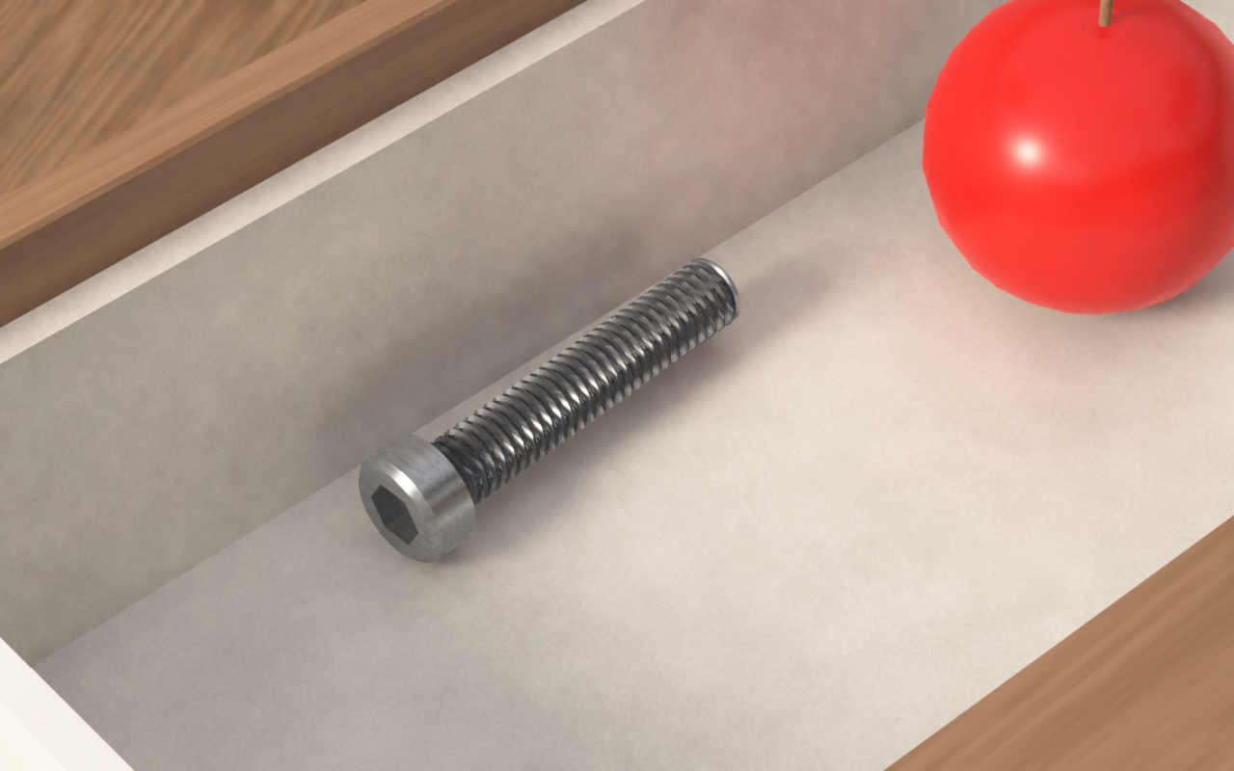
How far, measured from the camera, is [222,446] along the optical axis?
0.684 meters

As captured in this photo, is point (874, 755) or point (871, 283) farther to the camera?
point (871, 283)

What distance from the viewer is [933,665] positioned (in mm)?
675

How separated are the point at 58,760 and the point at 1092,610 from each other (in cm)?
22.2

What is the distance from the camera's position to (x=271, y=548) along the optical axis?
70.2 centimetres

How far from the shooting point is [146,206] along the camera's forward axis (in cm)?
64.5

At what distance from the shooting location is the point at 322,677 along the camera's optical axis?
677 mm

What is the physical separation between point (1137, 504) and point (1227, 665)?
18.3cm

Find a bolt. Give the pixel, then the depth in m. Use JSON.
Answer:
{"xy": [537, 413], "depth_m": 0.702}

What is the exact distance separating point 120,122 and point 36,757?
2.355 metres

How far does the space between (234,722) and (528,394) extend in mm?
91

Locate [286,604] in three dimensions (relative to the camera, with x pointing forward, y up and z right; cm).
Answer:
(69.1, -4.4, -6.6)

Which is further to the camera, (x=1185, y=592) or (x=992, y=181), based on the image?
(x=992, y=181)

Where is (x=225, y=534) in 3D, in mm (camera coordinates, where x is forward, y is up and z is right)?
(700, -30, -79)

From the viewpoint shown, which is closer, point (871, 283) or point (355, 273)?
point (355, 273)

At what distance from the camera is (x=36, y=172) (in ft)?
9.329

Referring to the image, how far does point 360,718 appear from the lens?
26.34 inches

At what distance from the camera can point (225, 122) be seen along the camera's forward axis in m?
0.648
